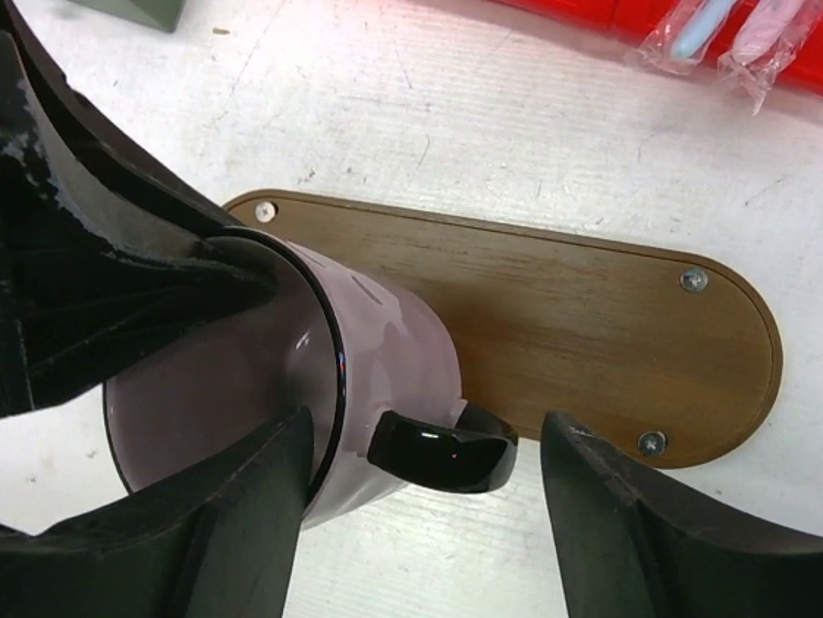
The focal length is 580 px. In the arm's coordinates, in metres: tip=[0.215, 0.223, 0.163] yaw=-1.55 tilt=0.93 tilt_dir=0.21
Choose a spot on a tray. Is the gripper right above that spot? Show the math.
Tray: at (587, 339)
Spot straight below the gripper: (425, 423)
Gap right in the image ≈ 0.041 m
Gap up in the image ≈ 0.028 m
Image right, in the arm's axes = (cos(yaw), sin(yaw)) = (cos(-1.55), sin(-1.55)) = (0.021, -1.000)
Image up, in the arm's axes = (-sin(yaw), cos(yaw)) = (1.000, 0.021)
Move = gap right · image right + gap up · image up = 0.041 · (0.021, -1.000) + 0.028 · (1.000, 0.021) = (0.029, -0.040) m
New position = tip + move = (0.215, 0.223) + (0.029, -0.040) = (0.244, 0.183) m
Distance to move = √(0.029² + (-0.040)²) = 0.049 m
Lined up (within 0.02 m)? 0.049 ≥ 0.02, so no
